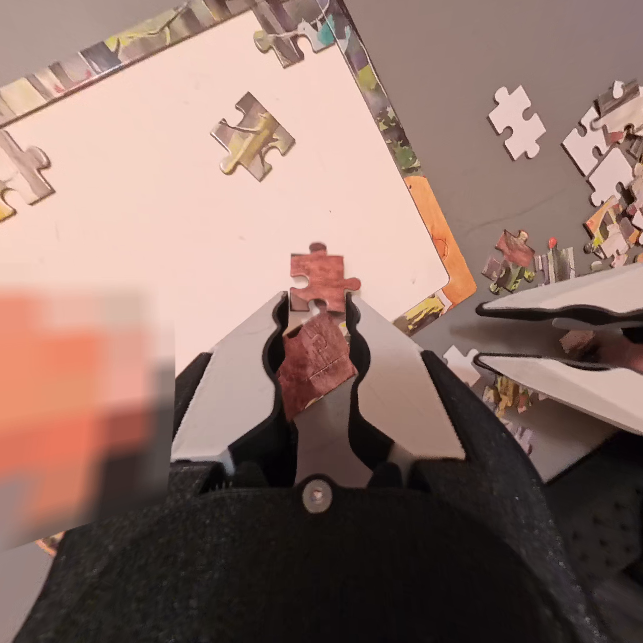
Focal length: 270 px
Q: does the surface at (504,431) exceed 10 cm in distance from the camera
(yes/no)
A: No.
